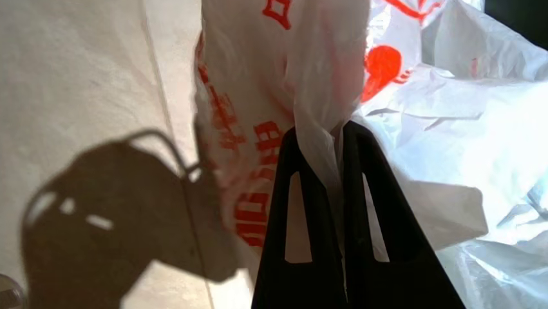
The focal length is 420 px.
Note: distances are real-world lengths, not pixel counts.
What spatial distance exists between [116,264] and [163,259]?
0.051 meters

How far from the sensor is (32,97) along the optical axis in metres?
0.437

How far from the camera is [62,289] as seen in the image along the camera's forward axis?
45.5 cm

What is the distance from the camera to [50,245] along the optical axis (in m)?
0.451

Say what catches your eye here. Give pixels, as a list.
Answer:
- new bag [290,33]

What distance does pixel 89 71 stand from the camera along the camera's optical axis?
0.430 meters

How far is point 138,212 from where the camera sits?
17.31 inches

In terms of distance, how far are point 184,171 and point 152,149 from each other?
3.8 cm

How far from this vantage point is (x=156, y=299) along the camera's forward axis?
0.452m

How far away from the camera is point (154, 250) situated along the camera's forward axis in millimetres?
444

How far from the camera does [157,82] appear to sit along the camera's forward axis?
0.426m

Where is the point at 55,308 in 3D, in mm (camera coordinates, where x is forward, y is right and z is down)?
(458, -233, 164)

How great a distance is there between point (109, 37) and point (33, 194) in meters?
0.181

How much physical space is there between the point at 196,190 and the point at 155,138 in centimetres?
6.6

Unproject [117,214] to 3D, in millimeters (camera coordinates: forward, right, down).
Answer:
(442, -161, 62)
